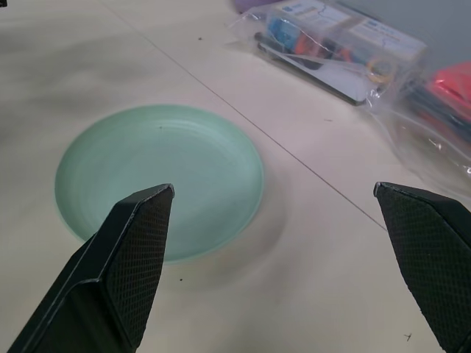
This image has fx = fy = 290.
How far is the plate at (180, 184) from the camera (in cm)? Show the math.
Physical span ≈ 18.8 cm
Edge pixels: (64, 155), (259, 204)
Span in the image = √((259 − 64)² + (204 − 155)²) = 201 px
Depth = focal length × physical span ÷ span in the image = 290 × 18.8 ÷ 201 = 27.1 cm
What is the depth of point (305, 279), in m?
0.248
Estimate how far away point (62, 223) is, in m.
0.244
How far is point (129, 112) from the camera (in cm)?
31.6
